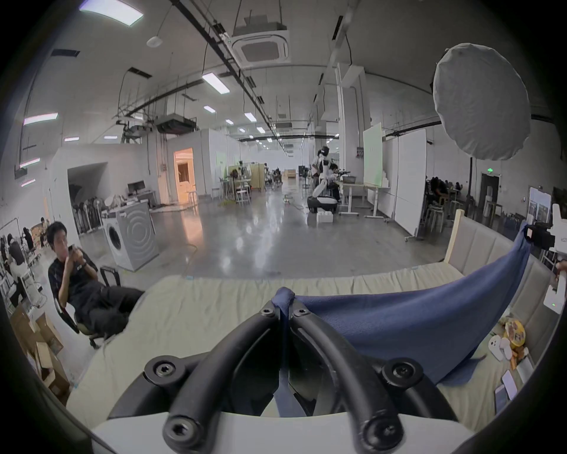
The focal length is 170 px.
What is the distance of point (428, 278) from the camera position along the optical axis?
696 mm

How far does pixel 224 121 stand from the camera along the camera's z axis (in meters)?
5.98

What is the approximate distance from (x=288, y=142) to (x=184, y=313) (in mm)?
6810

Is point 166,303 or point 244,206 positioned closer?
point 166,303

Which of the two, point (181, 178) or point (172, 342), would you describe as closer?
point (172, 342)

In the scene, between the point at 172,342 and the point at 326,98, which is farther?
the point at 326,98

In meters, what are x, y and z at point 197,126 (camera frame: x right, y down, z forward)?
(-3.520, -4.140, 5.482)

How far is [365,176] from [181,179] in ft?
21.84

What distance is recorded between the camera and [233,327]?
554 millimetres

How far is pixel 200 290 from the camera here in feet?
2.45

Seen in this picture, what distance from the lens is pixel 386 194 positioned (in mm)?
3248

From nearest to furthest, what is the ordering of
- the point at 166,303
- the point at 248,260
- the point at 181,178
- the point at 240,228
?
the point at 166,303, the point at 248,260, the point at 240,228, the point at 181,178

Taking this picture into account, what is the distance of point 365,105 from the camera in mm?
4242

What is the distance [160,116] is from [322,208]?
21.850ft

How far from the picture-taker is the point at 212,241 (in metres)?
2.66

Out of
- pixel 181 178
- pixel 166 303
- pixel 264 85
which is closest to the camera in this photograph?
pixel 166 303

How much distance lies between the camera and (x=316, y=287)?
2.521 ft

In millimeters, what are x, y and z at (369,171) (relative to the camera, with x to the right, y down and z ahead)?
(2060, -1354, 3580)

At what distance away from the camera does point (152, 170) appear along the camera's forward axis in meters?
5.07

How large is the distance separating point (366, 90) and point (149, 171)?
8600 millimetres

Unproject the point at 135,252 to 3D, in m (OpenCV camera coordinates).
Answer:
(-1.894, 0.317, 1.593)

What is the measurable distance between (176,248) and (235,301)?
232.9 centimetres

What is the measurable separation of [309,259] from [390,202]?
241.3cm
